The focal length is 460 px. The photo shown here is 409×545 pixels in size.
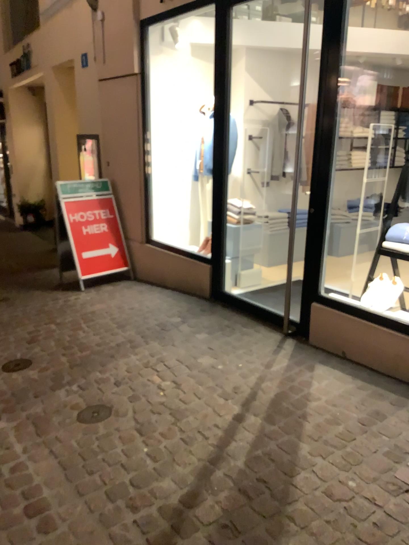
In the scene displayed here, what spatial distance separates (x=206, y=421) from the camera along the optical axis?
2412 millimetres

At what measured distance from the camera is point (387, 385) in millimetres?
2707

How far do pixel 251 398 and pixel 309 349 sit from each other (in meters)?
0.78

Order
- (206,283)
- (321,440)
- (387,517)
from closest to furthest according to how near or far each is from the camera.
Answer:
(387,517) < (321,440) < (206,283)

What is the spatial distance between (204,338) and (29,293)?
2282mm

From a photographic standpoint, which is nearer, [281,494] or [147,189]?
[281,494]

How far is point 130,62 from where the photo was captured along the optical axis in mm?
4734

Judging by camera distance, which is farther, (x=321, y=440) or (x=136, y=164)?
(x=136, y=164)

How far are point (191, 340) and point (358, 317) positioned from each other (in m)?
1.21

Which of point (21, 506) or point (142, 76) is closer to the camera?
point (21, 506)

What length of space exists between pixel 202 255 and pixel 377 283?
5.66 feet

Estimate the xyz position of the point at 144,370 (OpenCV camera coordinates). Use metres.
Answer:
(-0.39, 0.68, 3.00)

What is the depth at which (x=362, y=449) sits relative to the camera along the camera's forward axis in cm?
215

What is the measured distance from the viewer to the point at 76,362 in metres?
3.16

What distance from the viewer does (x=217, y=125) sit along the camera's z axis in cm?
377

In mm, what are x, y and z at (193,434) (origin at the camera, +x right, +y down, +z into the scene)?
(-49, 848, 2307)

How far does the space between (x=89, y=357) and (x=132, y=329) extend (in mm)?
535

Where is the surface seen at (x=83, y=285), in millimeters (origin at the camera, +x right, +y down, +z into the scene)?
(-1318, 205, 4996)

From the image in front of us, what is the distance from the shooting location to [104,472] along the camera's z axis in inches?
80.8

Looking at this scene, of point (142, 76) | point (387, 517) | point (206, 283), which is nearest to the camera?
point (387, 517)

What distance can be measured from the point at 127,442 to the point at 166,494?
0.43 metres

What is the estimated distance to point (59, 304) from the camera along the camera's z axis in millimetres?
4402

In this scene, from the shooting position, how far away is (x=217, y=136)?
382 cm
